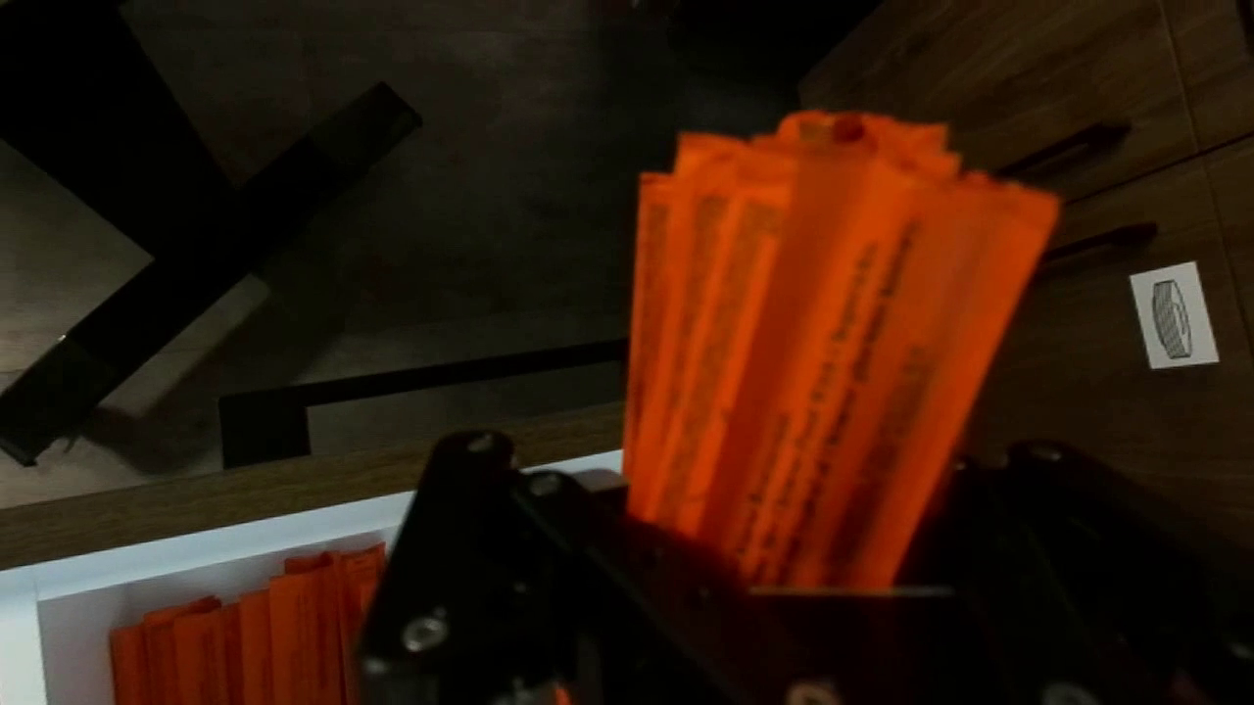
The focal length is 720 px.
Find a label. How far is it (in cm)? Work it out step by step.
Position in the image: (1174, 316)
Edges: (1162, 268), (1185, 365)
Apparent size = sqrt((1185 - 1162)^2 + (365 - 268)^2) = 100 px
Actual size: about 9.8 cm
Distance from the camera = focal length * actual size / apparent size = 720 * 9.8 / 100 = 70.6 cm
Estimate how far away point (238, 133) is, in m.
1.059
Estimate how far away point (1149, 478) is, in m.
0.735
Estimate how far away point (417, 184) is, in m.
1.131
